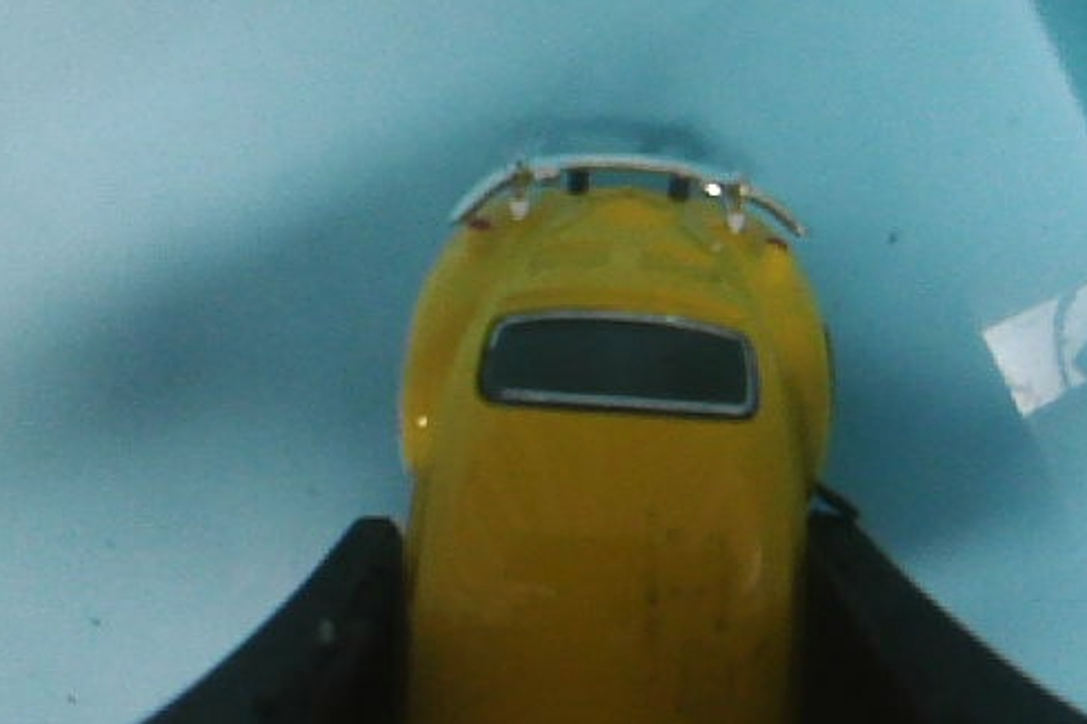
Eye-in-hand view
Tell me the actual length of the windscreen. Approximately 2.6 cm.
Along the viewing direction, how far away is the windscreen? Approximately 10.6 cm.
